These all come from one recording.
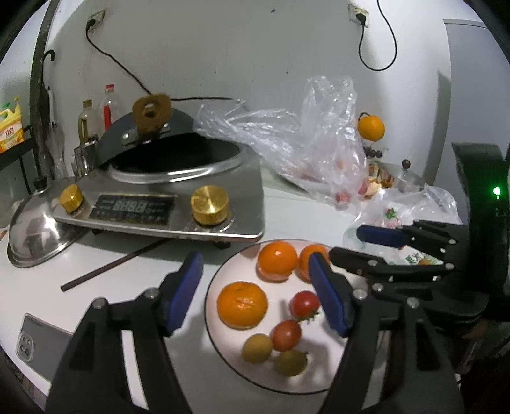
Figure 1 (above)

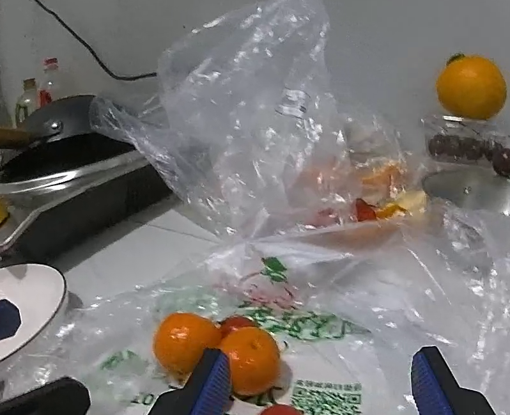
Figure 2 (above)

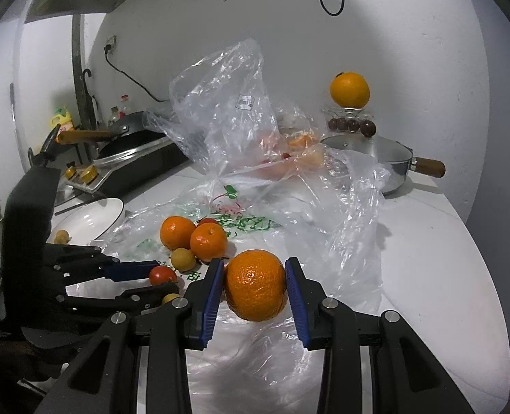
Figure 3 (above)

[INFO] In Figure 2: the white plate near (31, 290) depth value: 341 mm
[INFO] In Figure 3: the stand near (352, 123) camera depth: 432 mm
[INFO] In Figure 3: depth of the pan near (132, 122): 516 mm
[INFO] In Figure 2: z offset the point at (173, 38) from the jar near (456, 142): 250 mm
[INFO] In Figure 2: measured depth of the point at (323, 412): 202 mm
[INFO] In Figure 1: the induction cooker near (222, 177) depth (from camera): 269 mm
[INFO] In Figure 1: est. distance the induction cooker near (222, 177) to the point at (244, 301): 175 mm
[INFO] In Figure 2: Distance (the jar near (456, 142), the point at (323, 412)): 422 mm
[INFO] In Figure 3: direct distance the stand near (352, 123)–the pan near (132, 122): 604 mm
